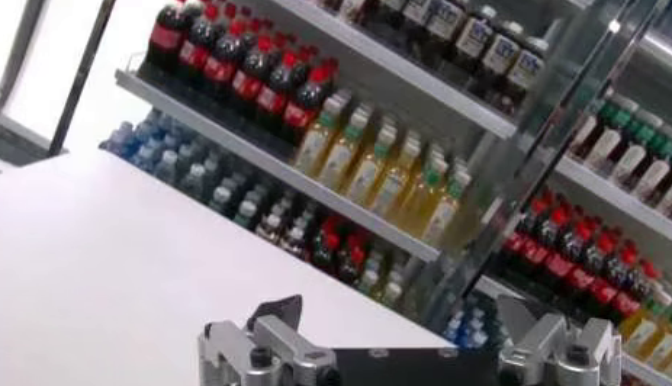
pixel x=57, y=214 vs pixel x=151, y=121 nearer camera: Pixel x=57, y=214.
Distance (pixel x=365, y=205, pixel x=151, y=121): 65.7 cm.
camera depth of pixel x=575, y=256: 116.0 cm.
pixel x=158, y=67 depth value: 117.7 cm.
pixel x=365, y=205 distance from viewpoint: 119.3 cm.
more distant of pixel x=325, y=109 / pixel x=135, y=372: Pixel x=325, y=109.
